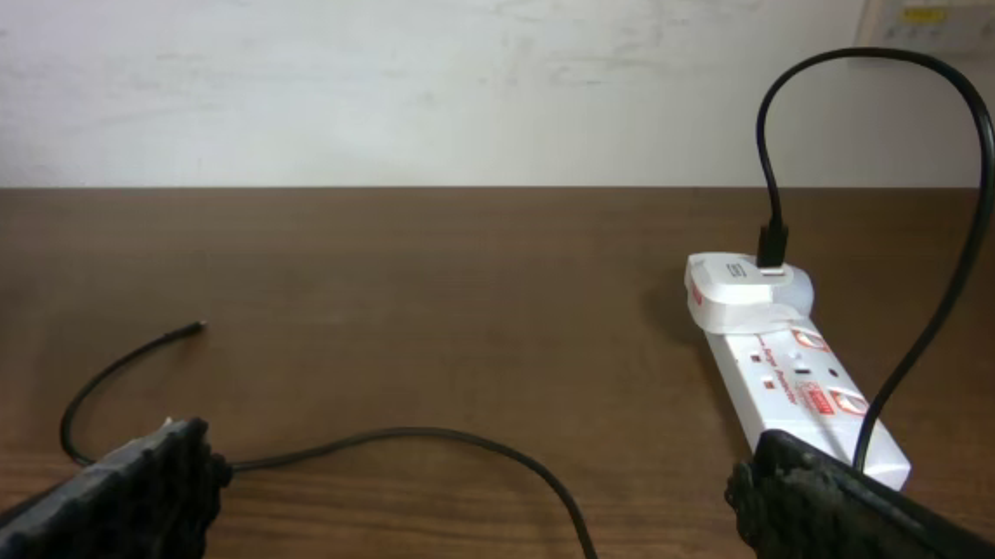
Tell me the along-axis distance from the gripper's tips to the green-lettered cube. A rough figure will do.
I can't tell, because I don't see any green-lettered cube.
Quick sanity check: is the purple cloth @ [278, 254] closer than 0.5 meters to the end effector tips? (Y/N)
I can't answer that: there isn't a purple cloth in the photo.
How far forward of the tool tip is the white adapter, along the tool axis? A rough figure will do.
approximately 0.23 meters
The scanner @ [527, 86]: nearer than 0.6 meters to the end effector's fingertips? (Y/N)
The camera can't see the scanner from here.
